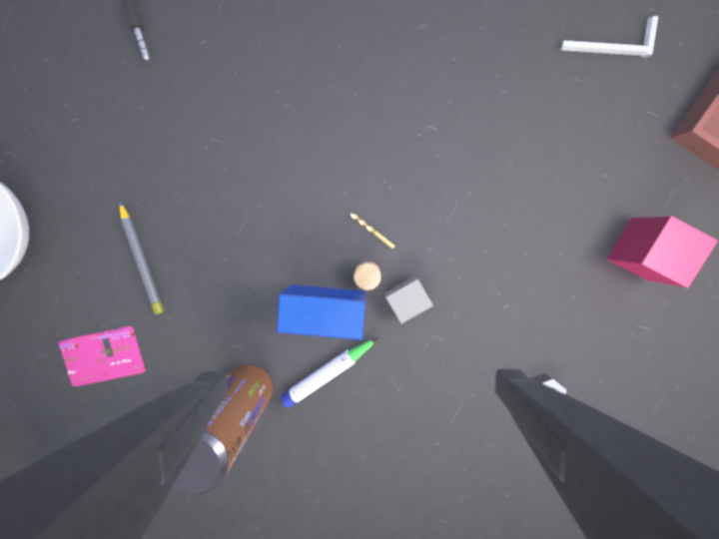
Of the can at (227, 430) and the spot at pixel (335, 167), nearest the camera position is the can at (227, 430).
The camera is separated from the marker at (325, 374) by thirty-seven centimetres.
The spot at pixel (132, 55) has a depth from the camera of thirty-six centimetres.
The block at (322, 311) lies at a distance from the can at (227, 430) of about twelve centimetres.
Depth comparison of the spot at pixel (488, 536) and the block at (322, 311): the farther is the spot at pixel (488, 536).
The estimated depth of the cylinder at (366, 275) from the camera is thirty-five centimetres.
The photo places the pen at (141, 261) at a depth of thirty-seven centimetres.
